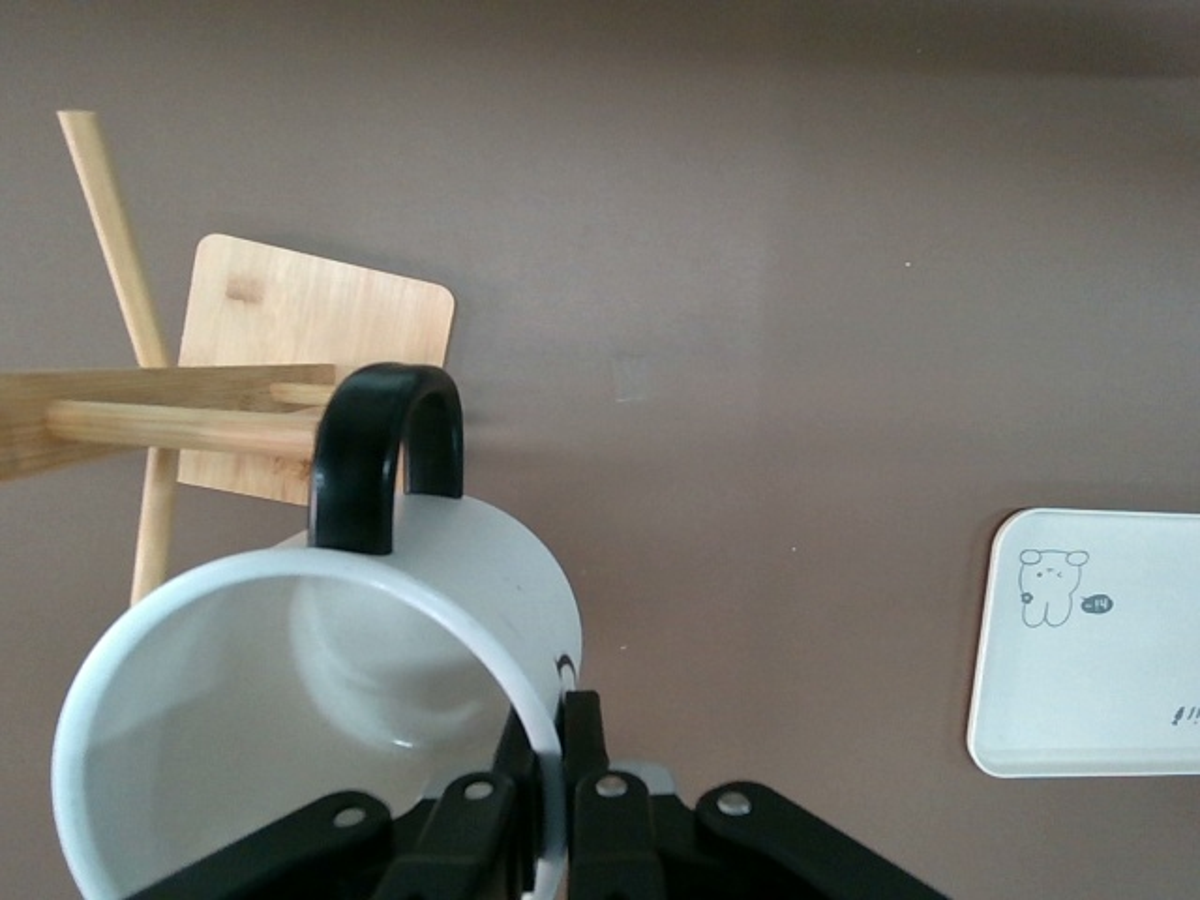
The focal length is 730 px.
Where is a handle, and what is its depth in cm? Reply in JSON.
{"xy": [389, 407], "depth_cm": 14.2}
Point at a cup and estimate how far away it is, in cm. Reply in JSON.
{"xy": [293, 674], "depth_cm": 19.3}
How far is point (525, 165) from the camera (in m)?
0.476
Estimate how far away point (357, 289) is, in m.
0.463
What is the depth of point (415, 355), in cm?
47.4
